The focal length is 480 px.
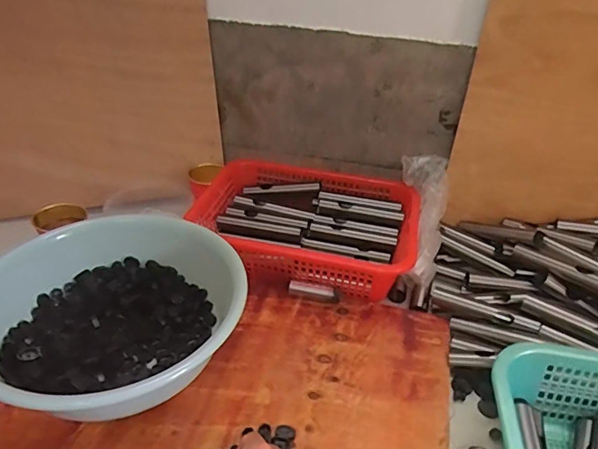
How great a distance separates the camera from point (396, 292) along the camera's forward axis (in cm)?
71.0

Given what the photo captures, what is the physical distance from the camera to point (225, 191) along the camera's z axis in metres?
0.820

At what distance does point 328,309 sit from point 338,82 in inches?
13.85

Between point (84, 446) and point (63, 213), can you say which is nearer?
point (84, 446)

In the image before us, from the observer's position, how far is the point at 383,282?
2.197 feet

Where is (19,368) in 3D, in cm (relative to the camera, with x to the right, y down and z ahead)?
(-30.8, 15.9, 54.0)

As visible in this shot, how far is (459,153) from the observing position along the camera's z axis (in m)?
0.746

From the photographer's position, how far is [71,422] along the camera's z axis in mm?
516

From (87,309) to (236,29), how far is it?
463 mm

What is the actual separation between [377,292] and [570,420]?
0.894 feet

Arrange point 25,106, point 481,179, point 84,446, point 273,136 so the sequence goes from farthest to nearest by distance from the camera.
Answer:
point 273,136
point 481,179
point 25,106
point 84,446

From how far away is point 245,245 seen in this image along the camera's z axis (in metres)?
0.697

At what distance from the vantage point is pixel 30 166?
2.661ft

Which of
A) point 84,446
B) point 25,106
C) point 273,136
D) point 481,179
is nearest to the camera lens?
point 84,446

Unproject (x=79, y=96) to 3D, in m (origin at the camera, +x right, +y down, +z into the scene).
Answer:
(-0.337, -0.196, 0.749)

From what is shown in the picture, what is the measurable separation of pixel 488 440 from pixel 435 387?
78mm

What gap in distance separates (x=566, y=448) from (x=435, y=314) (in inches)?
8.62

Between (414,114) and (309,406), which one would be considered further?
(414,114)

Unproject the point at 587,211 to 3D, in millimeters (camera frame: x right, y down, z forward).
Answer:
(455, -21, 752)

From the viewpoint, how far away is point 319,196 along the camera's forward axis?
2.656 ft

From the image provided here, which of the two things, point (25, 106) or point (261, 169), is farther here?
point (261, 169)

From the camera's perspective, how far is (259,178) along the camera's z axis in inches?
34.10

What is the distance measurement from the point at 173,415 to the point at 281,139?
18.76 inches
